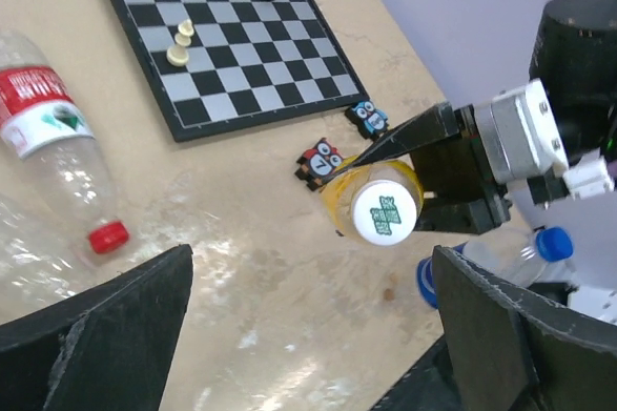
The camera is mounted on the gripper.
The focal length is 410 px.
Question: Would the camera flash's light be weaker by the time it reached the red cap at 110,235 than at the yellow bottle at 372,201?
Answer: Yes

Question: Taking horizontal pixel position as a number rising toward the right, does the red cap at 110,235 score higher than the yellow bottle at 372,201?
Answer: No

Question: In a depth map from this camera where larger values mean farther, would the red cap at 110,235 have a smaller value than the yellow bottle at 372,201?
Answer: No

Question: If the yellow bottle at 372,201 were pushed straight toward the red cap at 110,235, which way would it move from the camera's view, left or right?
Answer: Left

